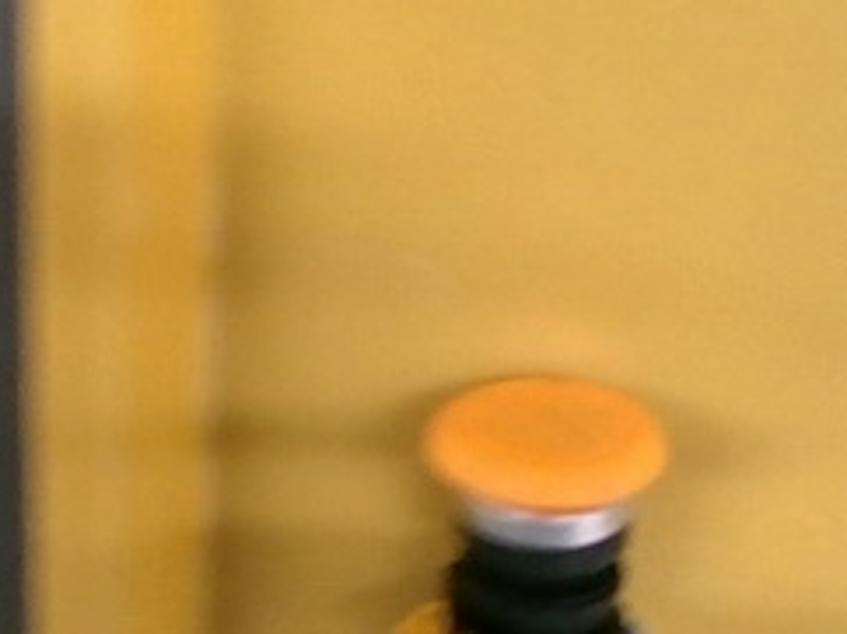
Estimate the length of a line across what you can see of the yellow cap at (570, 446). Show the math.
Real size ≈ 4.0 cm
Edge pixels: (425, 446), (666, 446)
Size in pixels = 666 − 425 = 241 px
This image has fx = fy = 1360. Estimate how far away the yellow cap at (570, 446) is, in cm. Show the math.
Distance = focal length × real size / size in pixels = 1360 × 4.0 / 241 = 22.6 cm
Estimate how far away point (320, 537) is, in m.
0.25
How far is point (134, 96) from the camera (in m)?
0.20
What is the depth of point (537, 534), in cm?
21.4
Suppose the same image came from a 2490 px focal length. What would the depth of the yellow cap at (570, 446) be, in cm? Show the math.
Distance = focal length × real size / size in pixels = 2490 × 4.0 / 241 = 41.3 cm
